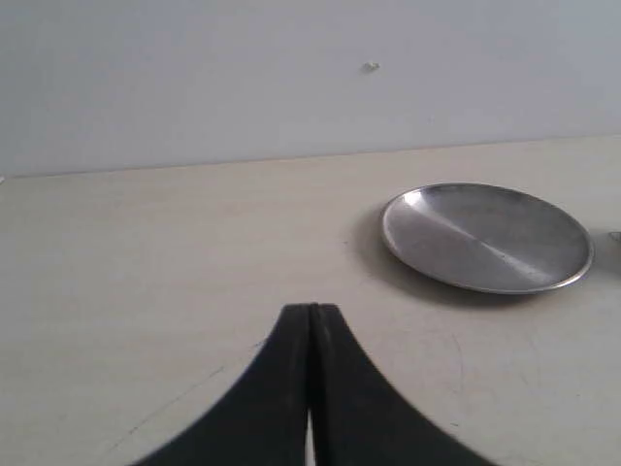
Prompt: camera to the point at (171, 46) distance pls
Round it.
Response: 59 centimetres

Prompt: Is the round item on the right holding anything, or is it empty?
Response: It is empty.

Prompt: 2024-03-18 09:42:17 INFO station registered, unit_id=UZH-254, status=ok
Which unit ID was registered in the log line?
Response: The registered unit ID is UZH-254.

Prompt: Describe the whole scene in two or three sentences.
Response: A pale, light-wood-coloured surface stretches across most of the view, with a plain whitish-grey vertical surface behind it. A shiny grey metal plate sits on the right side, and a small part of another object shows at the right edge. The dark, pointed shape of a gripper is at the bottom centre.

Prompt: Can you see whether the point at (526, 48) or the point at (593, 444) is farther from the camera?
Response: the point at (526, 48)

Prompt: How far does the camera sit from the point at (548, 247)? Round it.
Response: 48 centimetres

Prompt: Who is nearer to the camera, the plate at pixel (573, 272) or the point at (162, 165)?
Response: the plate at pixel (573, 272)

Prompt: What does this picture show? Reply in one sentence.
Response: A round, silvery metal plate rests on a pale surface, with a dark gripper reaching in from the bottom of the view.

